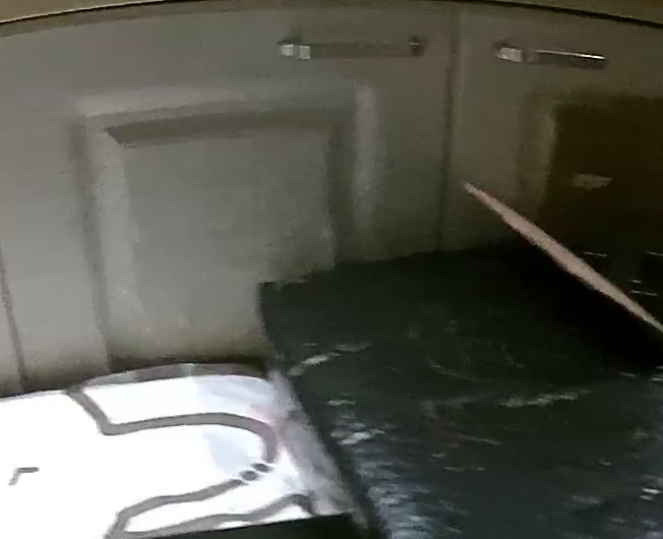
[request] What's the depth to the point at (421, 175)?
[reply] 0.602 m
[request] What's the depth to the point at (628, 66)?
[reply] 0.608 m
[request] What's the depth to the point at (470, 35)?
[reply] 0.562 m
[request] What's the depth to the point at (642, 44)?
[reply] 0.602 m
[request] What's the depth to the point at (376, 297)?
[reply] 0.546 m
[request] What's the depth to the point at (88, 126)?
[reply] 0.509 m
